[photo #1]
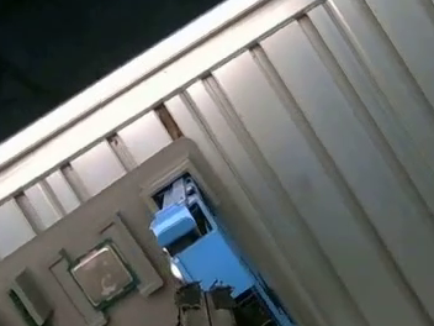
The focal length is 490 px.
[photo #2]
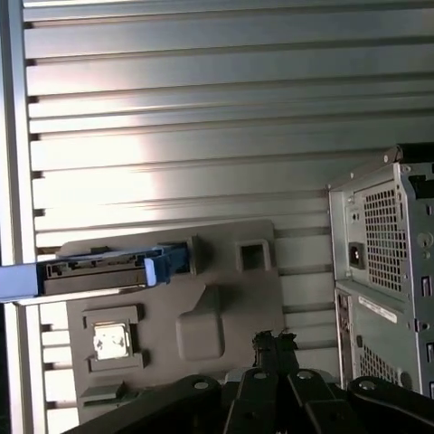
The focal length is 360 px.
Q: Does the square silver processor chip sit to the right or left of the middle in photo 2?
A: Left.
